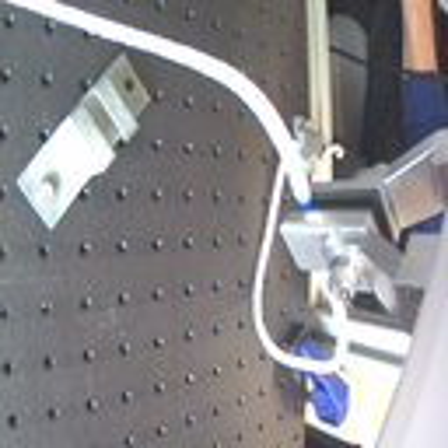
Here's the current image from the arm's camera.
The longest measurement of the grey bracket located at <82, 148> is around 9.1 centimeters.
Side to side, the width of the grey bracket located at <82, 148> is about 3.0 centimeters.
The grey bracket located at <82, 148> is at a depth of 19.3 centimeters.
